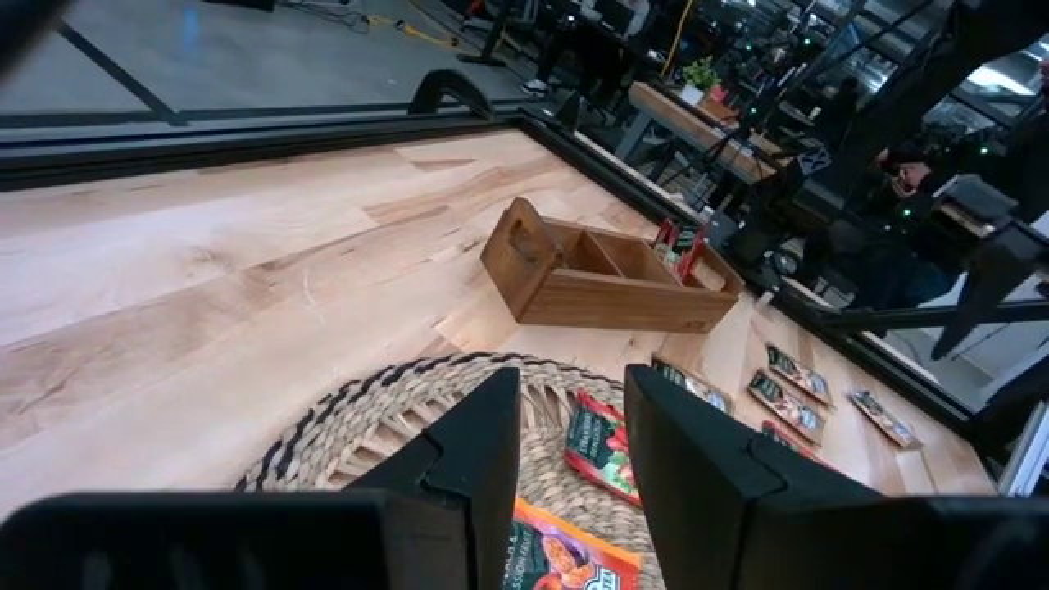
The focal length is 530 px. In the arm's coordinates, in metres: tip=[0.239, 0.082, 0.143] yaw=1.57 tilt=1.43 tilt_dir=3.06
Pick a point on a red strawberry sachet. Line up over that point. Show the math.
Red strawberry sachet: at (595, 453)
Where the gripper would land: below the picture
Offset right in the picture ≈ 0.098 m
Offset up in the picture ≈ 0.137 m
Picture right, in the arm's axes = (cos(yaw), sin(yaw)) = (cos(1.57), sin(1.57)) = (0.001, 1.000)
Picture up, in the arm's axes = (-sin(yaw), cos(yaw)) = (-1.000, 0.001)
Move = offset right × picture right + offset up × picture up = 0.098 × (0.001, 1.000) + 0.137 × (-1.000, 0.001) = (-0.137, 0.098) m
New position = tip + move = (0.239, 0.082) + (-0.137, 0.098) = (0.102, 0.180) m
Distance to move = √((-0.137)² + 0.098²) = 0.168 m
Lined up to begin with (within 0.02 m)? 0.168 ≥ 0.02, so no
